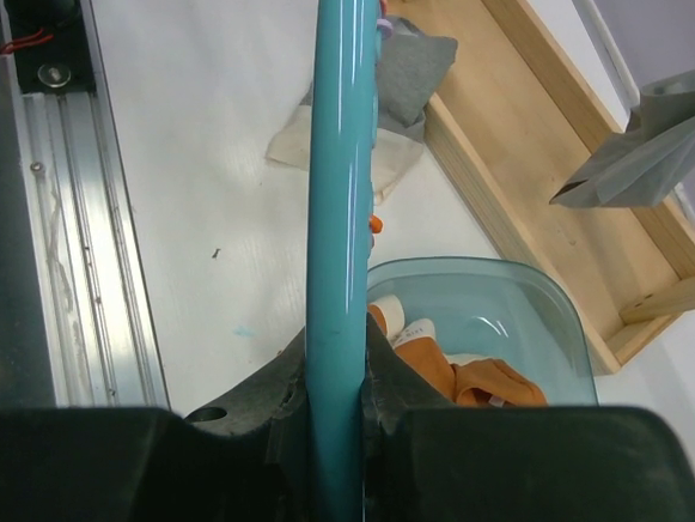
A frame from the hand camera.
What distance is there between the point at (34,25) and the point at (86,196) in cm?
My estimate is 19.6 cm.
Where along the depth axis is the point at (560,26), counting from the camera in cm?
About 72.2 cm from the camera.
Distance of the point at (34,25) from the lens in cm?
About 49.9 cm.
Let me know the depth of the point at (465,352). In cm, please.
51.2 cm or so.
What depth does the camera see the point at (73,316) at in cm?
Roughly 43.9 cm from the viewpoint.
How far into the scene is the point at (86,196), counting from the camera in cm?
It's about 47.5 cm away.
